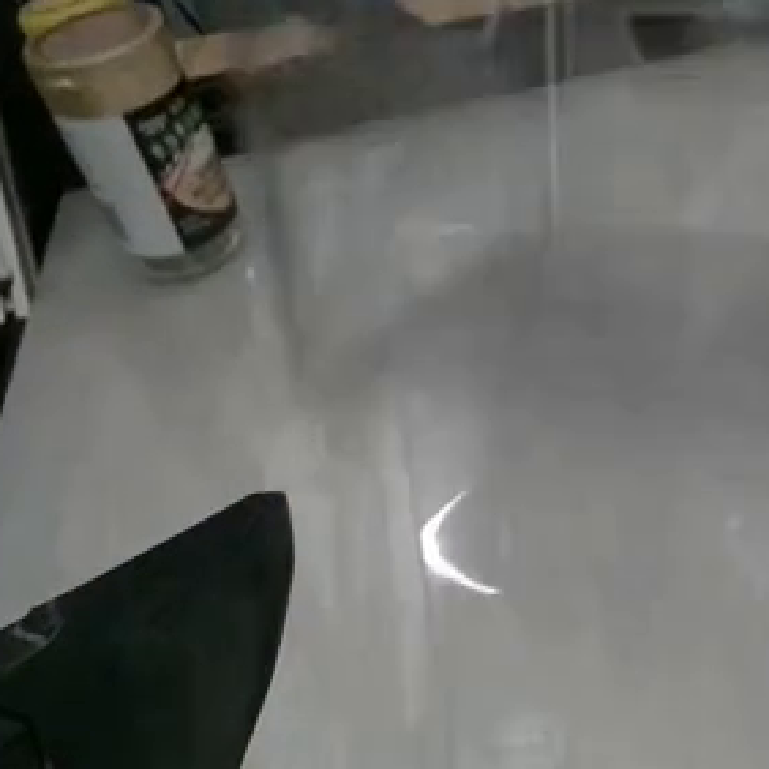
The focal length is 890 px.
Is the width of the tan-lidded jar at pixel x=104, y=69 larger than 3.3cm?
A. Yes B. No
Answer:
A
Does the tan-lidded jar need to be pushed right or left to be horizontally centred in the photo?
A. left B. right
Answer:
B
